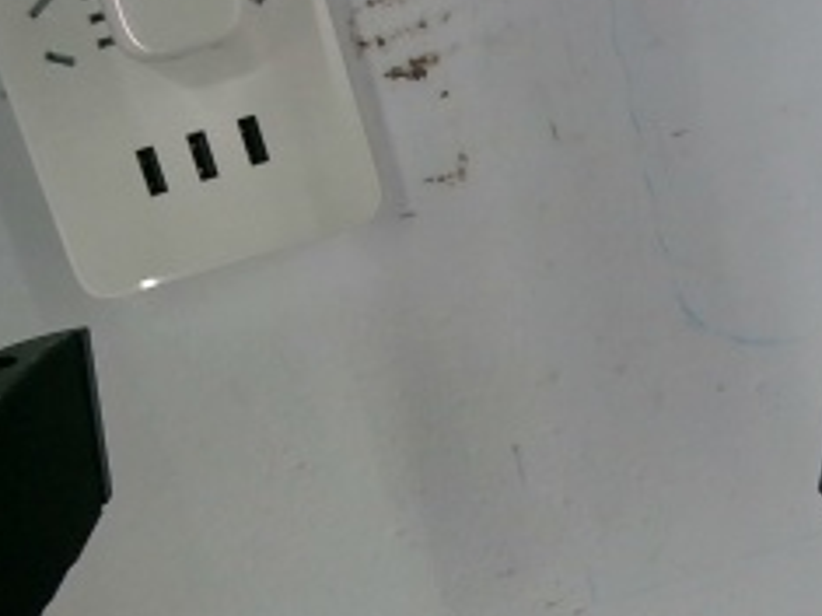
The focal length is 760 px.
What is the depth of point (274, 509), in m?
0.248
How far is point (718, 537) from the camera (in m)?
0.259
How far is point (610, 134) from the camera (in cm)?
23.4
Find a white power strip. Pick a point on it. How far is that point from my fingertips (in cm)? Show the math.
Where the fingertips would meet: pixel (440, 351), depth ≈ 11.2 cm
White power strip: pixel (187, 110), depth ≈ 19.8 cm
Forward = object depth − fingertip depth = 19.8 − 11.2 = 8.6 cm
Right of the fingertips ≈ -5.9 cm
Down from the fingertips ≈ -5.8 cm
Total distance = √(forward² + right² + down²) = √(8.6² + (-5.9)² + (-5.8)²) = 11.9 cm
